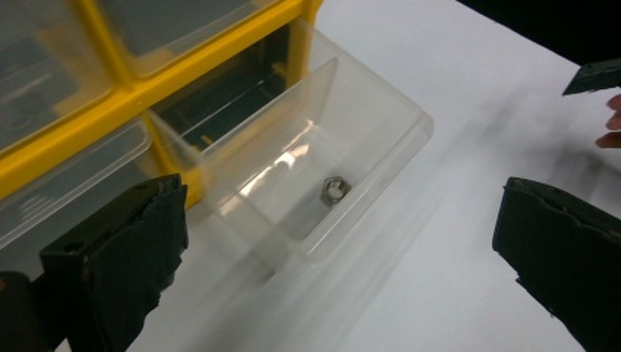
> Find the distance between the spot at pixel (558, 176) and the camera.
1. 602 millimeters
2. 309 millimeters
2
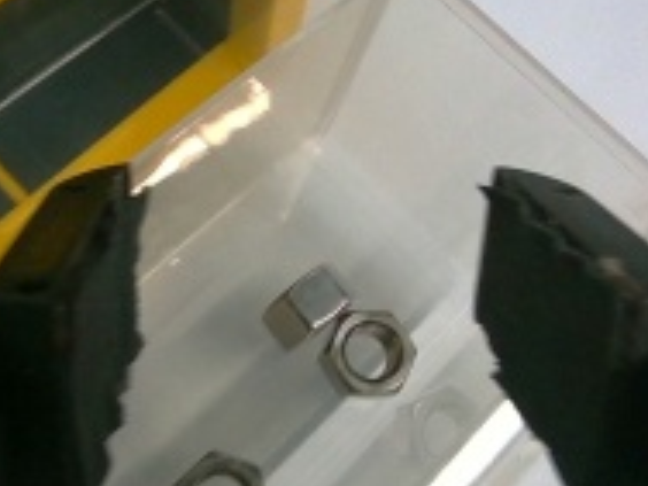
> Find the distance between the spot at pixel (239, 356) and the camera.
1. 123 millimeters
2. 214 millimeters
2
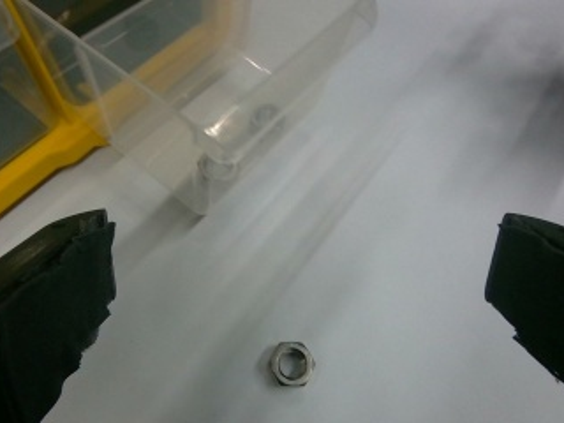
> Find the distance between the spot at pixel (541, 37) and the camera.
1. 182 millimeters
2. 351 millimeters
2
